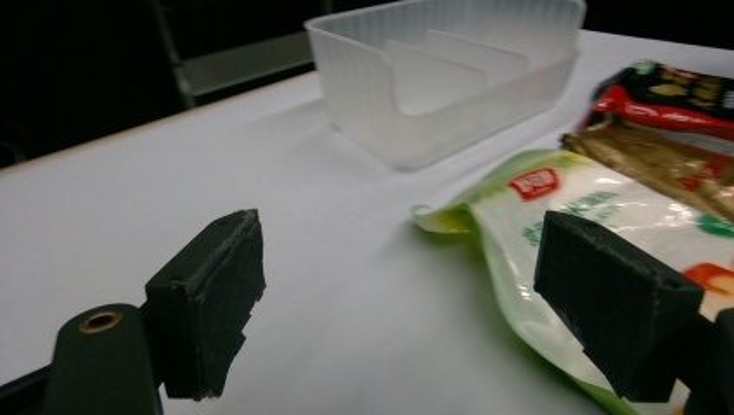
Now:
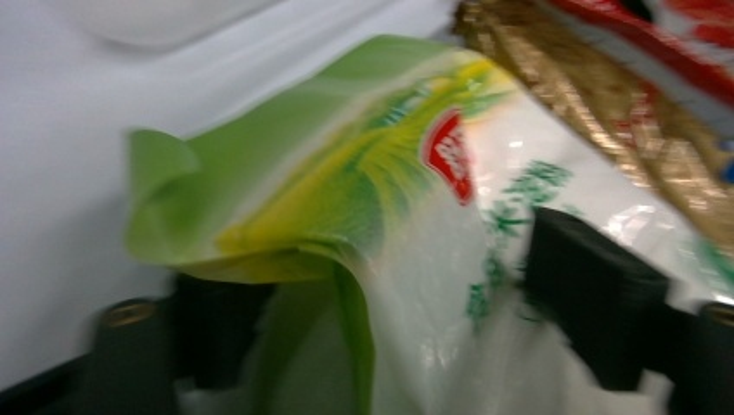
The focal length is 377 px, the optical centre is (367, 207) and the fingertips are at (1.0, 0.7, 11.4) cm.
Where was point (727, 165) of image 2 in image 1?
out of view
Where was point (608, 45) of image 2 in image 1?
[702, 143]
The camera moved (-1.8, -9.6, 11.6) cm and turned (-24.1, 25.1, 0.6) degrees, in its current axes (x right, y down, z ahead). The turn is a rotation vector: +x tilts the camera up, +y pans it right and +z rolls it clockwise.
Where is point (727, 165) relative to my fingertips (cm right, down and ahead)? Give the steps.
Match in image 1: out of view, so can't triangulate
Estimated depth ≈ 19.0 cm
Right of the camera ≈ 18.4 cm
Down from the camera ≈ -2.2 cm
From the fingertips = (right, down, depth) - fingertips = (18.4, -2.2, 19.0) - (1.0, 0.7, 11.4) = (17.4, -2.9, 7.6) cm
Would closing now pinch that exact spot? no
